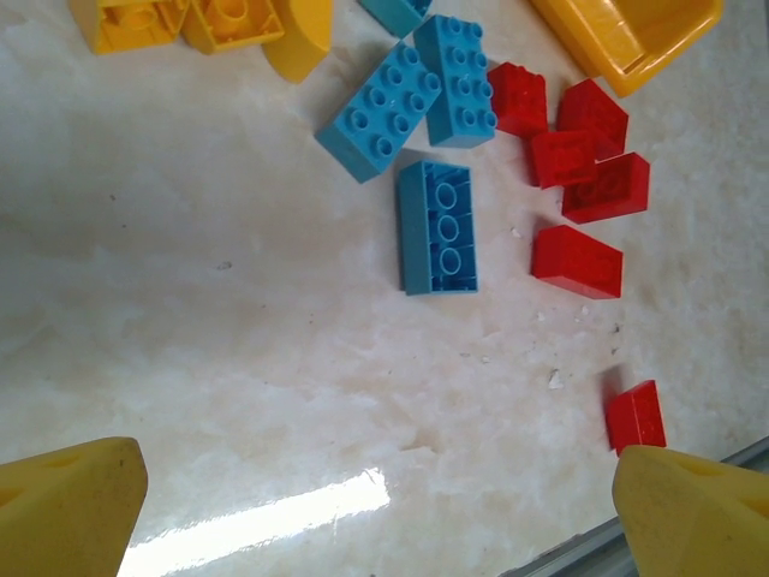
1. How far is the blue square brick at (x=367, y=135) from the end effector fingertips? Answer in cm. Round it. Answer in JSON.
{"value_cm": 16}
